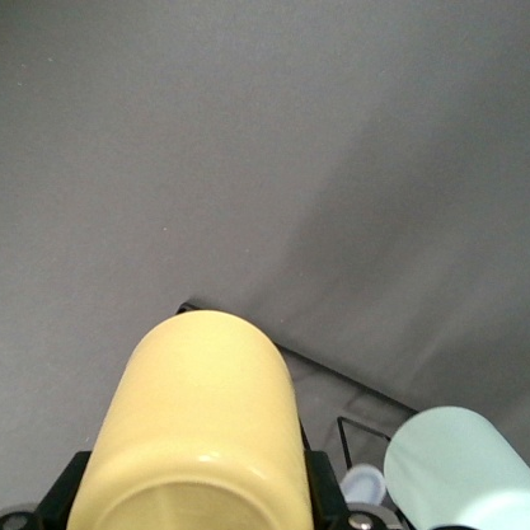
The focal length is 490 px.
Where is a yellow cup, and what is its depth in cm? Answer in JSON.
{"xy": [190, 515], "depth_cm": 11.2}
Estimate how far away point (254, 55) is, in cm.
32.7
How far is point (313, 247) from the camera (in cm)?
35.2
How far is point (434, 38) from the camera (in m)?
0.33
